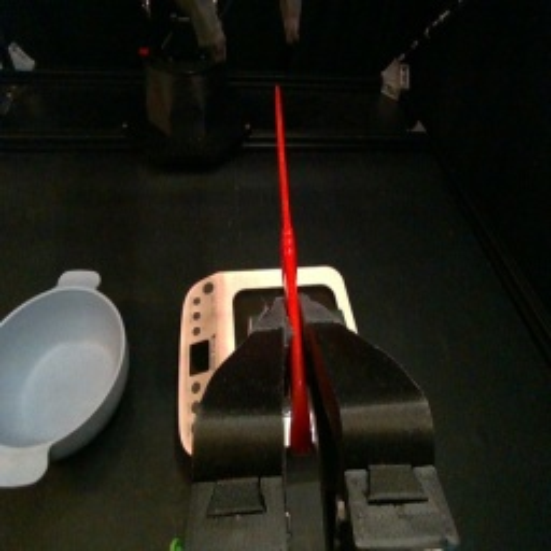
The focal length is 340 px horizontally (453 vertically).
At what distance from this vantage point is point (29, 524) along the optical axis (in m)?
0.259

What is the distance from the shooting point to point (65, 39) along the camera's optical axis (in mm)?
643

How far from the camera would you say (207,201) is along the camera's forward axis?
49.5 centimetres

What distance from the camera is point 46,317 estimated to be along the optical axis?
0.322 meters

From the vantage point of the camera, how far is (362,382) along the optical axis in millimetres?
82

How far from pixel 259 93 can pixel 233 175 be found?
209 millimetres

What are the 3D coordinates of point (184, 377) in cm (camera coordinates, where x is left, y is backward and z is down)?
(8.5, -31.8, 7.1)

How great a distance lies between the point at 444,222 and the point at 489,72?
171 millimetres

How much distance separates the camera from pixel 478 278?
459mm

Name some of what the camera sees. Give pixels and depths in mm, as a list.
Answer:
- white board (216,328): 343 mm

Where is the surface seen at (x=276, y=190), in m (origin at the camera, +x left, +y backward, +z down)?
(-0.003, -0.525, -0.100)

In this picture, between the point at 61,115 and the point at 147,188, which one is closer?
the point at 147,188

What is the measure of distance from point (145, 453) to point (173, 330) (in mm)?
103

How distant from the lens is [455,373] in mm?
372

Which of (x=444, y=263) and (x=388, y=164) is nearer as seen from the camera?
(x=444, y=263)

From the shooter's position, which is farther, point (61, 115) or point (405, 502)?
point (61, 115)

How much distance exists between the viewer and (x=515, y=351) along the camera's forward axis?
395mm

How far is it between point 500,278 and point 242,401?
0.498m
